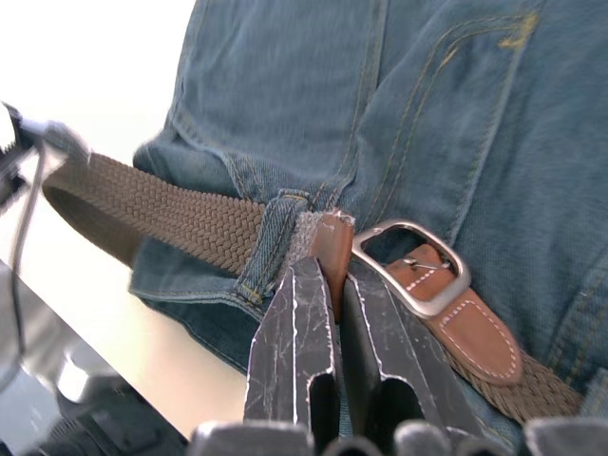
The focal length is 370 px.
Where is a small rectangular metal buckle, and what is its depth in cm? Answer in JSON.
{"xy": [425, 309], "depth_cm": 11.9}
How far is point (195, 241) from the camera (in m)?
0.154
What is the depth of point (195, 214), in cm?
16.1
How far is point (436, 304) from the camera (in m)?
0.120
